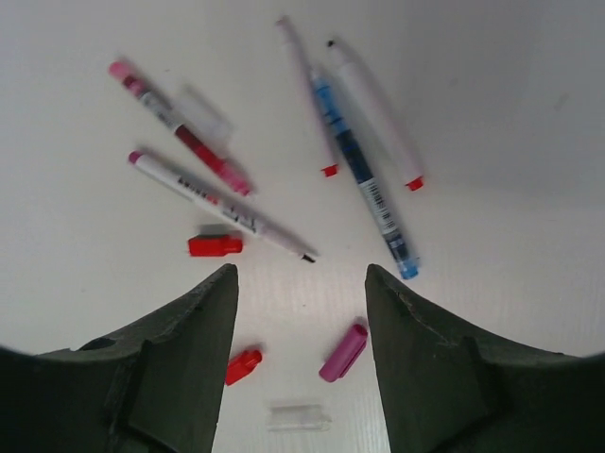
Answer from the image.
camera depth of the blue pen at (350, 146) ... 8 in
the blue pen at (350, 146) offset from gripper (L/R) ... right by 1 in
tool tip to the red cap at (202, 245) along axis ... 2 in
